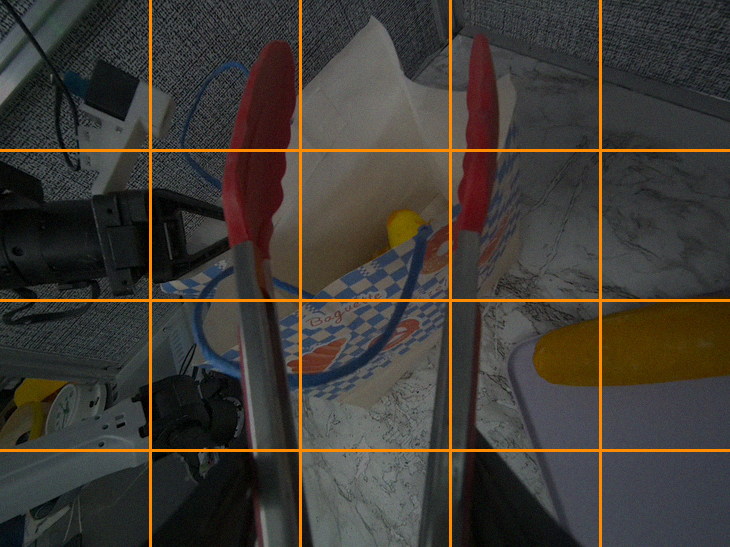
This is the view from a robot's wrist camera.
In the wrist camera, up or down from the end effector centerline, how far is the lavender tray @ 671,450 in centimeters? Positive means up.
-18
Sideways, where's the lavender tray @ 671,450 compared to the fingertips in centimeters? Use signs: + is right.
29
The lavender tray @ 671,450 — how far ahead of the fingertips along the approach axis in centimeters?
11
